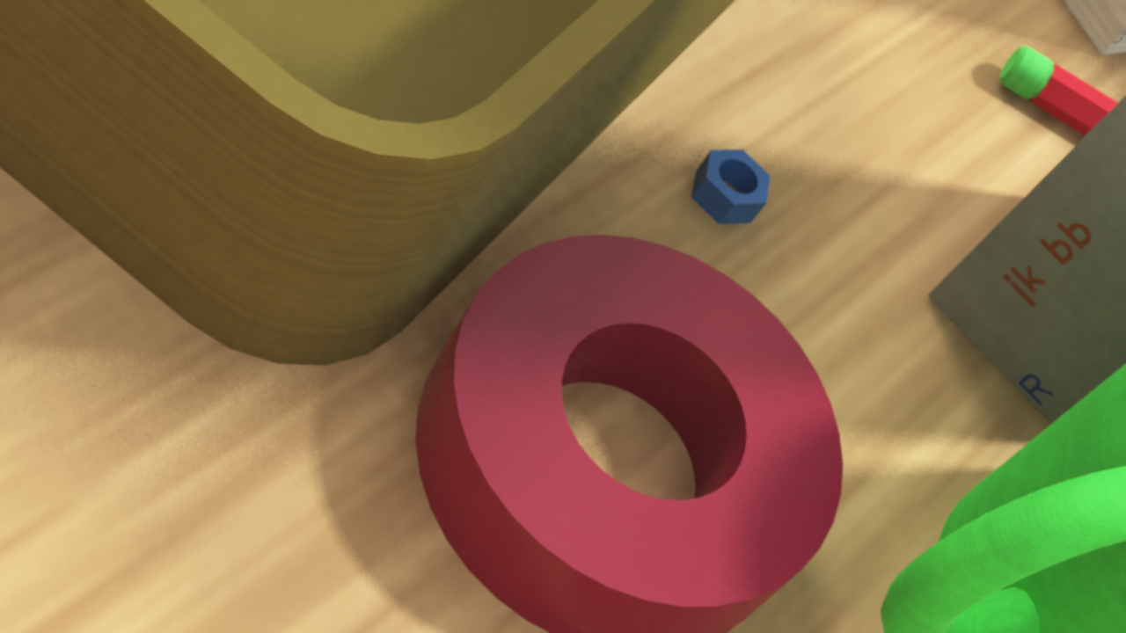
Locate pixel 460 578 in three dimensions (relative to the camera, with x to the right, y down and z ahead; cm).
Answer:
(-1.6, 4.0, 25.2)

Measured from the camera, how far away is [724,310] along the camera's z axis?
27.7 centimetres

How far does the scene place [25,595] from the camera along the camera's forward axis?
0.225 metres

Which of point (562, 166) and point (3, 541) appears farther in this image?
point (562, 166)

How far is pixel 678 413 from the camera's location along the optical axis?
0.924 ft

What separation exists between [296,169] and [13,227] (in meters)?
0.059

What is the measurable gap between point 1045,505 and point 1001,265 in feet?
0.326

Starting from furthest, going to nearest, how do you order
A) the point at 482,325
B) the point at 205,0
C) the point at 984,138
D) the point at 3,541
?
the point at 984,138, the point at 205,0, the point at 482,325, the point at 3,541

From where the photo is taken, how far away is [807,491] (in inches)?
10.34

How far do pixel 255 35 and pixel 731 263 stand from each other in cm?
9.7

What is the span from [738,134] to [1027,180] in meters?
0.072

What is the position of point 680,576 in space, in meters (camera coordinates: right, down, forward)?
(0.017, 0.038, 0.245)

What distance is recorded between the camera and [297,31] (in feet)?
0.975

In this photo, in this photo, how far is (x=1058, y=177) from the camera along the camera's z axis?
0.294m

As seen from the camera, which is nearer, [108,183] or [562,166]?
[108,183]

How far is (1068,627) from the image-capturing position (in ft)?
0.838

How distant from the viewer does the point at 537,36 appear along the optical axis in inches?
12.61

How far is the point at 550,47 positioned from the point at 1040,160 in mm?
161

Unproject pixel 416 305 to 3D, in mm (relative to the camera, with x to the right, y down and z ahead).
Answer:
(-24, -2, 267)

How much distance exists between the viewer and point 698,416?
0.278 metres

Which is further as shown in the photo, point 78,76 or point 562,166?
point 562,166

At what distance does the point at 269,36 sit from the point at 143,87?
0.219ft

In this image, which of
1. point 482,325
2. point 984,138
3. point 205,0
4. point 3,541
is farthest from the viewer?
point 984,138
